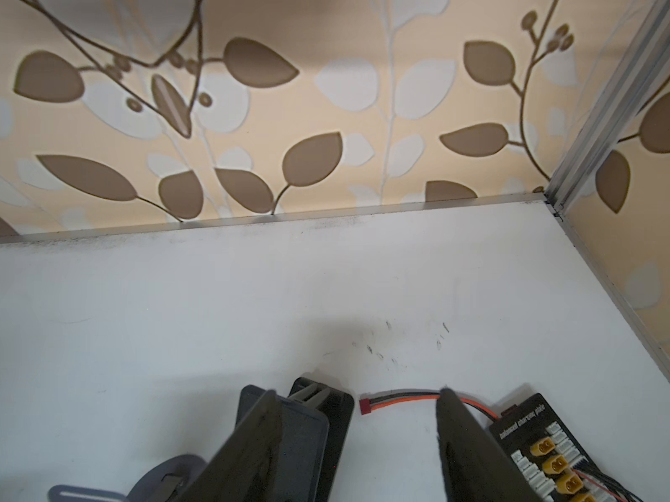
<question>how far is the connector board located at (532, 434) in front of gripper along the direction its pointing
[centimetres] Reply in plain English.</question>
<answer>Around 10.3 cm to go.</answer>
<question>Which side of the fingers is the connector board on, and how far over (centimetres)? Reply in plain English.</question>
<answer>Something like 16.6 cm right.</answer>
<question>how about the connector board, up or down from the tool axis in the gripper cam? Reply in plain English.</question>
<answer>Down, as the camera sees it.</answer>
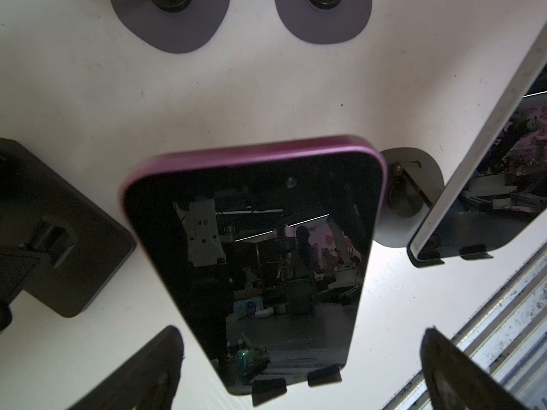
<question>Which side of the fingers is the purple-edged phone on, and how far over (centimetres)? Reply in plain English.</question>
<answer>Something like 1.4 cm left.</answer>
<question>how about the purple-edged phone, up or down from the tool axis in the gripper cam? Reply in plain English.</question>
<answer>Up, as the camera sees it.</answer>
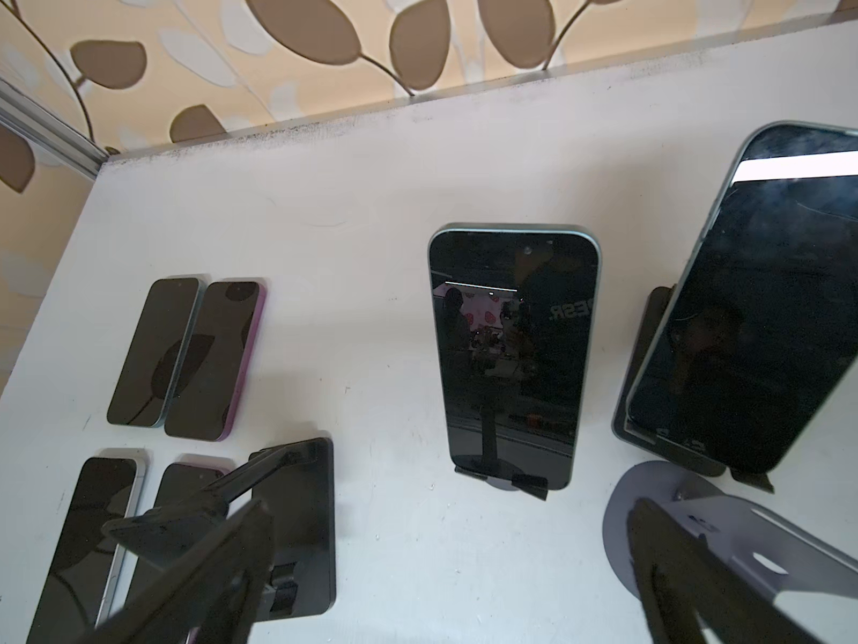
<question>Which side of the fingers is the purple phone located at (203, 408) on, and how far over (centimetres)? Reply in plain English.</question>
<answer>Something like 23.2 cm left.</answer>
